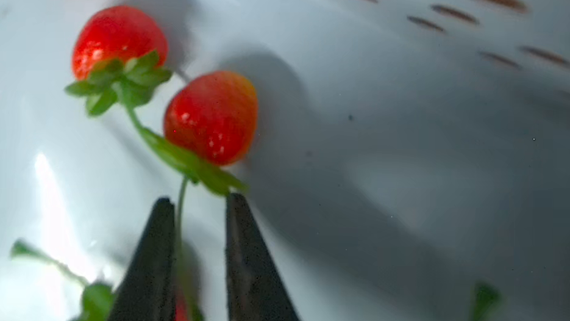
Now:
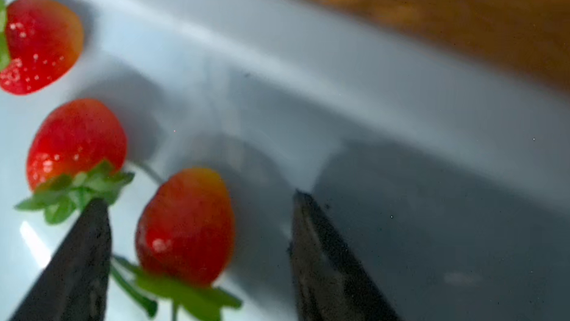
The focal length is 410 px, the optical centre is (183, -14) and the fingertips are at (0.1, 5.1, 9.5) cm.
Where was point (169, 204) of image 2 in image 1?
[206, 96]
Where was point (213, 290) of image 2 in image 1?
[223, 172]
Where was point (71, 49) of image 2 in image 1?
out of view
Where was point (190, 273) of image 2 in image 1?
[208, 151]
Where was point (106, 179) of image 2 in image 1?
[149, 72]
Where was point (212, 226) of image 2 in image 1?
[236, 118]
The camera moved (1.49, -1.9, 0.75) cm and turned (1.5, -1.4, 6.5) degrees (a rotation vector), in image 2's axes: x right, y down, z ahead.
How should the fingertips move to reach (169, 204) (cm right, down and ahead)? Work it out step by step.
In image 1: (206, 96)
Lens distortion: small
With the camera's turn undone = (206, 96) rotated by (-1.5, 1.4, -6.5) degrees = (229, 104)
Disparity in y = 104 − 204 = -100 px
Pixels from centre = 104 − (-14) = 118 px
Depth = (focal length × move down − pixels from centre × move ahead) / disparity = (410 × (-1.9) − 118 × 0.75) / (-100) = (-779 − 88.5) / (-100) = -867.5 / (-100) = 8.7 cm
Right of the camera ≈ -0.3 cm
Down from the camera ≈ 4.3 cm
From the fingertips = (right, down, depth) − fingertips = (-0.3, 4.3, 8.7) − (0.1, 5.1, 9.5) = (-0.4, -0.8, -0.8) cm
If I closed now, would that point be between the fingertips? maybe
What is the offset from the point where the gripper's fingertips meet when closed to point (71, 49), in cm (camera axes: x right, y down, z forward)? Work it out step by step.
In image 1: out of view, so can't triangulate
Depth ≈ 11.5 cm
Right of the camera ≈ -3.2 cm
Down from the camera ≈ 1.6 cm
From the fingertips = (right, down, depth) − fingertips = (-3.2, 1.6, 11.5) − (0.1, 5.1, 9.5) = (-3.3, -3.5, 2.0) cm
If I closed now, would that point be between the fingertips? no
